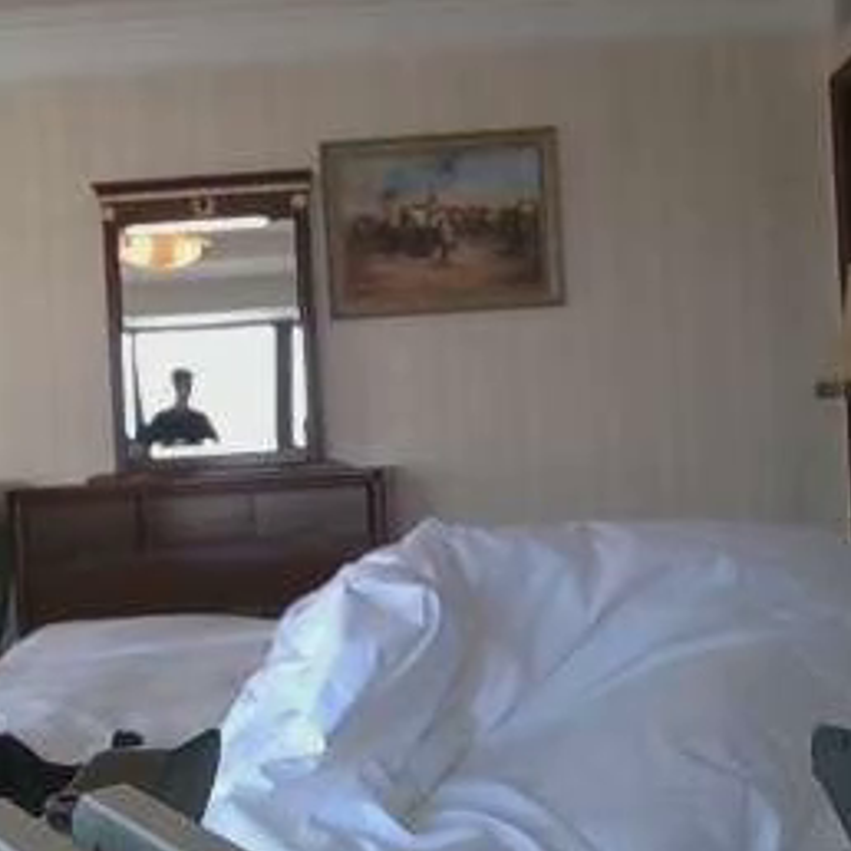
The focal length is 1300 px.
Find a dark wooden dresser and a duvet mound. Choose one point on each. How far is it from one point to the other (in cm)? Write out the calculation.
Dark wooden dresser: pixel (189, 539), depth ≈ 393.4 cm
Duvet mound: pixel (526, 694), depth ≈ 113.0 cm
Offset in the image plane ≈ 85.2 cm
Depth offset = 393.4 - 113.0 = 280.4 cm
Total distance = √(offset in the image plane² + depth offset²) = √(85.2² + 280.4²) = 293.1 cm
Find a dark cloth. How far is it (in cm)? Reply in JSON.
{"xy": [173, 423], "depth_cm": 437.0}
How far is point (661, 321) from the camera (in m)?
4.388
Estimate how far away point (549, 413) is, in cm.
439.4
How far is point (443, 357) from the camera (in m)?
4.396
